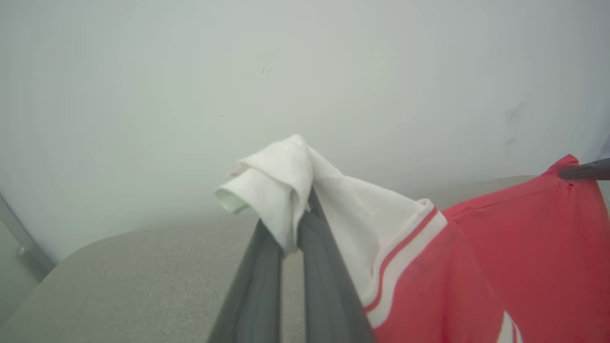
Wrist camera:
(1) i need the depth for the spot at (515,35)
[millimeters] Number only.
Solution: 579
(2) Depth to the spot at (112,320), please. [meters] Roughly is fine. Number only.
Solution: 0.28
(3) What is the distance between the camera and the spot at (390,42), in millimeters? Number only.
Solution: 535
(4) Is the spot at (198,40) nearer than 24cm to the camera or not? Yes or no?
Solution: No
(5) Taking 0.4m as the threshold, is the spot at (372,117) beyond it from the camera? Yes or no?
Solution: Yes
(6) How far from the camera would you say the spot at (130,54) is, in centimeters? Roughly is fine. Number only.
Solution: 46
